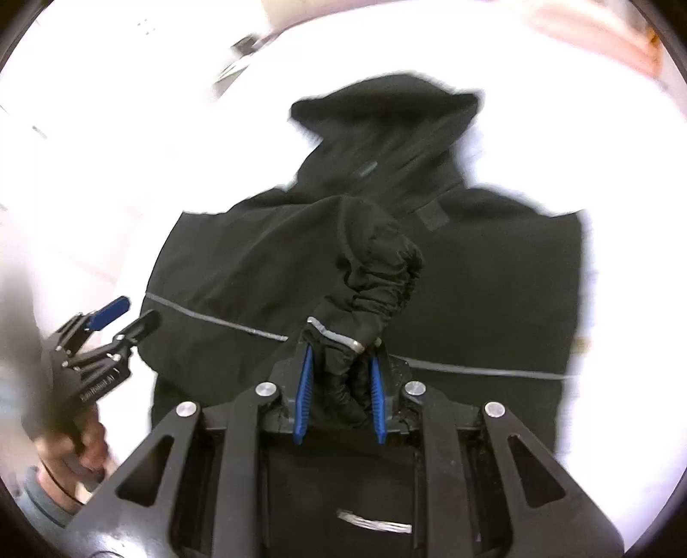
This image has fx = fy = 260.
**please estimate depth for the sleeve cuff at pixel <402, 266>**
Roughly 10.1 cm

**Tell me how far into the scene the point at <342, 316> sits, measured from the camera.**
Roughly 10.3 cm

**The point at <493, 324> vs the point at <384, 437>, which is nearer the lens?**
The point at <384, 437>

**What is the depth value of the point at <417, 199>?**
Roughly 23.1 cm

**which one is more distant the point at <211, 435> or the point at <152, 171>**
The point at <152, 171>

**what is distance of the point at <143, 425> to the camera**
Roughly 29.1 cm

